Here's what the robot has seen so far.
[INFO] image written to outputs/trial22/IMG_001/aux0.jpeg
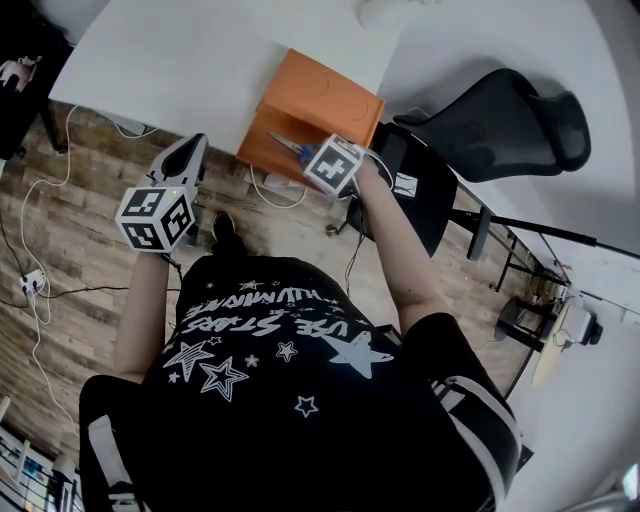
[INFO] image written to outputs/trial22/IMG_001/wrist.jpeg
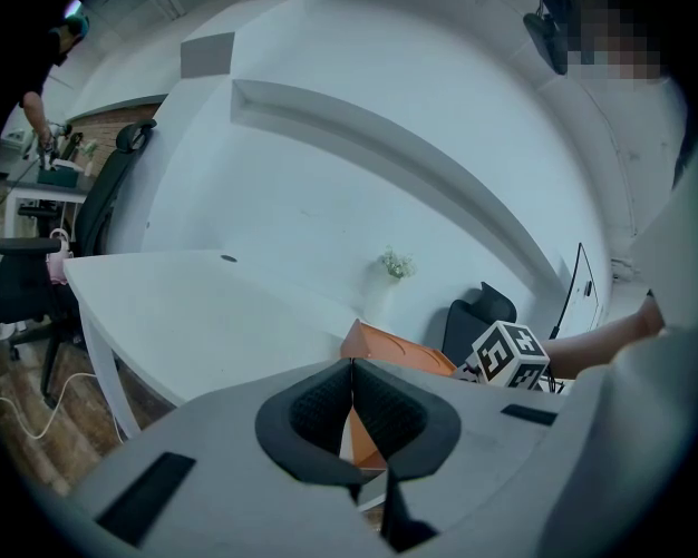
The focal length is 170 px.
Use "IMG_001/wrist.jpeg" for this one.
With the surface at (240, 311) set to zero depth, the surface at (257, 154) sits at twenty-nine centimetres.
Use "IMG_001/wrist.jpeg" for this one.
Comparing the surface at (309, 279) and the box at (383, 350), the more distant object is the surface at (309, 279).
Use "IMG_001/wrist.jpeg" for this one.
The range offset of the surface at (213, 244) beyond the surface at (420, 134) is fifteen centimetres.
